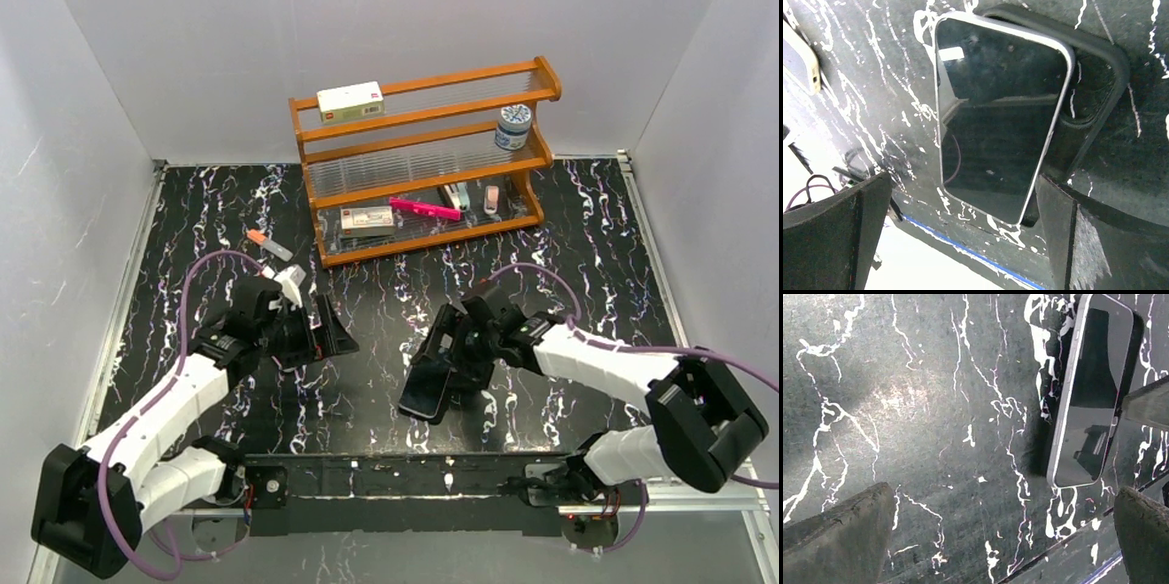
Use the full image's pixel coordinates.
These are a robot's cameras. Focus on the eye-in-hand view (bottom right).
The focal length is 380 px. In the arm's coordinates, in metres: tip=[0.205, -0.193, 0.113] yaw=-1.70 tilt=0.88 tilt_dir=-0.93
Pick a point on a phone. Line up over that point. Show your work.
Phone: pixel (1091, 389)
Going straight down, the gripper lands at: (892, 437)
Offset right in the image ≈ 0.149 m
Offset up in the image ≈ 0.014 m
Image right, in the arm's axes = (cos(yaw), sin(yaw)) = (cos(-1.70), sin(-1.70)) = (-0.129, -0.992)
Image up, in the arm's axes = (-sin(yaw), cos(yaw)) = (0.992, -0.129)
Move = offset right * image right + offset up * image up = 0.149 * (-0.129, -0.992) + 0.014 * (0.992, -0.129) = (-0.005, -0.150) m
Target = tip + move = (0.205, -0.193) + (-0.005, -0.150) = (0.200, -0.343) m
Length of the move = sqrt((-0.005)^2 + (-0.150)^2) = 0.150 m
Lined up already (within 0.02 m)? 0.150 >= 0.02, so no
